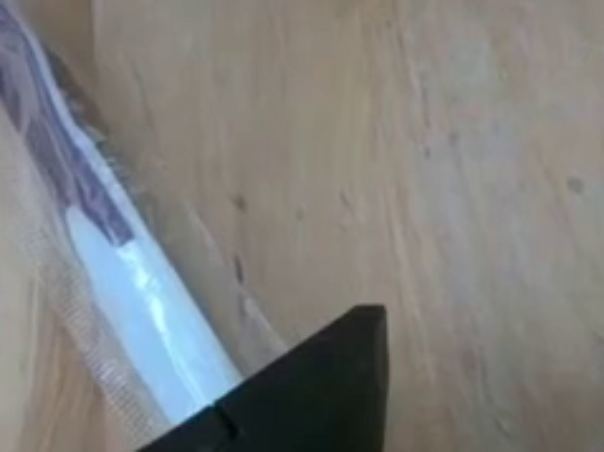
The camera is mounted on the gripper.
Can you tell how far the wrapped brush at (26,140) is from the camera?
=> About 5.6 inches.
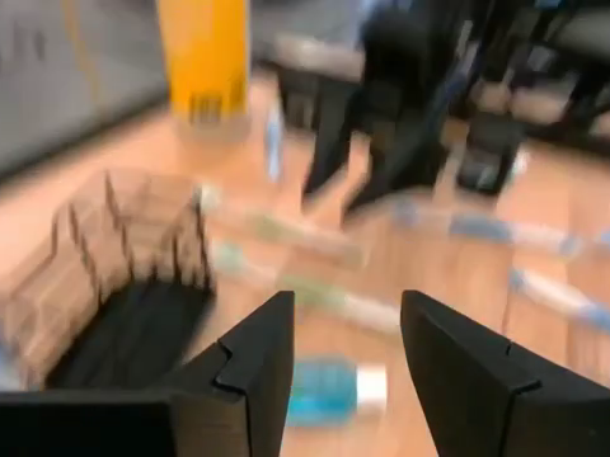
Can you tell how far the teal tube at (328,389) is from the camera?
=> About 10.1 inches.
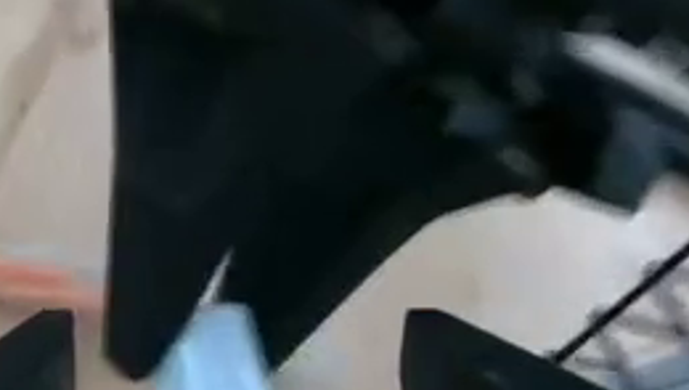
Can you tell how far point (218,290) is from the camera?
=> About 7.3 inches.
